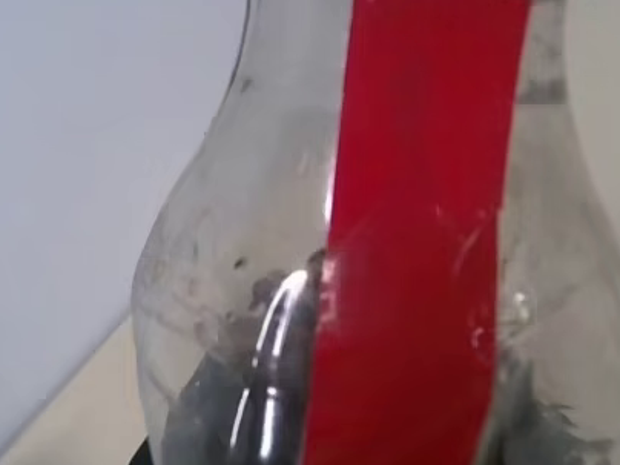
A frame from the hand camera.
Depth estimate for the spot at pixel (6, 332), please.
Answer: 483 mm.
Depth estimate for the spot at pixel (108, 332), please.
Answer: 539 mm.
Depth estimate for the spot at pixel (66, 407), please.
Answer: 514 mm.
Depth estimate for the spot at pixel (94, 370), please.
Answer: 532 mm.
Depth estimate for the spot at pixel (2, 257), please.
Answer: 477 mm.
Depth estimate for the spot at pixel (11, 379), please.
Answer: 486 mm.
